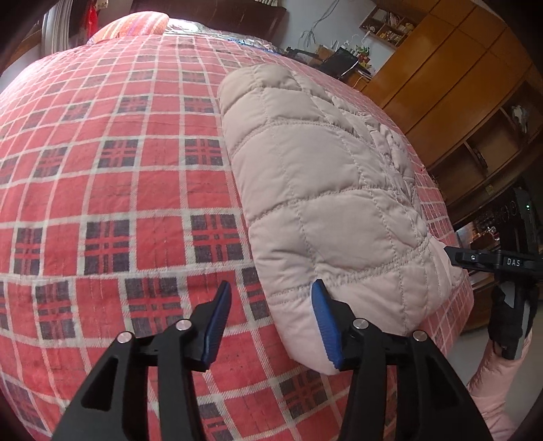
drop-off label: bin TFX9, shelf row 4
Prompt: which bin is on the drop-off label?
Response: The label says bin TFX9.

Prompt: What's the difference between how far the spot at 122,129 is and how far the spot at 400,215 is from the camera (centimetres)? Roughly is fine.
Response: 3 cm

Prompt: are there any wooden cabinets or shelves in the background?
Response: Yes, there are brown wooden ones at the upper right.

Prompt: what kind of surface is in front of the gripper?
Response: It's a bed-like surface covered in red plaid fabric with white and dark lines.

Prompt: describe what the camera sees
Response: A pale beige quilted item lies on red plaid fabric, with black gripper jaws in the foreground, another black gripper at the right and wooden cabinets behind.

Prompt: What's the range from the camera to the red plaid bedsheet near 111,189 (centimetres)? Roughly is fine.
Response: 14 cm

